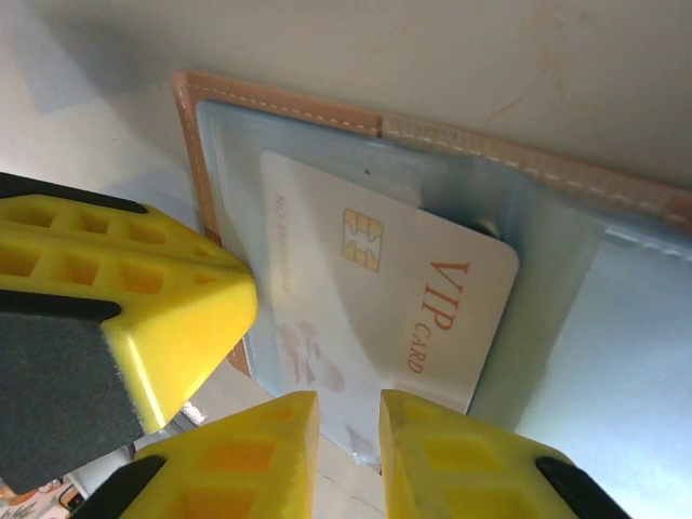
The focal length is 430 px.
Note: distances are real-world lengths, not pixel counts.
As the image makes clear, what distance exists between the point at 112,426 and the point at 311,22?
0.093 metres

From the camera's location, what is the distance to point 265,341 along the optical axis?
12.7 cm

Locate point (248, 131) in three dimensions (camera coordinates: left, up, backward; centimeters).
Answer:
(2.1, 2.8, -9.2)

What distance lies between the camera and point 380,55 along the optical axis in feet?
0.228

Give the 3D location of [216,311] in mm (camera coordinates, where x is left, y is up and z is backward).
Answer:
(30, -12, -100)

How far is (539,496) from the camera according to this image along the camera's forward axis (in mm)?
54

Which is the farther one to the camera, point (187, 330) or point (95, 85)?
point (95, 85)

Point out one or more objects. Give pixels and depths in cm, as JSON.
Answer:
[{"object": "white credit card", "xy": [389, 271], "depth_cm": 8.4}]

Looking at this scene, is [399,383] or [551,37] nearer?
[551,37]

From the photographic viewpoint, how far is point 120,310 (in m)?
0.084

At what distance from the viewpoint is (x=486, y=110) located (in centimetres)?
6.3

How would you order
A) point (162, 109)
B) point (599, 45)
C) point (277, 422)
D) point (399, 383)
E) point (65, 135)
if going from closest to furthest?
point (599, 45) → point (277, 422) → point (399, 383) → point (162, 109) → point (65, 135)

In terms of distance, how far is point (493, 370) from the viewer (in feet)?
0.263

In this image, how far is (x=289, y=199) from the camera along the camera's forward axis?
0.303 ft

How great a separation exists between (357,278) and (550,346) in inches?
1.53

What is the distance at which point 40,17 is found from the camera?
5.57 inches

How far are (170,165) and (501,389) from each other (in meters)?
0.113

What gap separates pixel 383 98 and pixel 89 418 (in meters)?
0.088
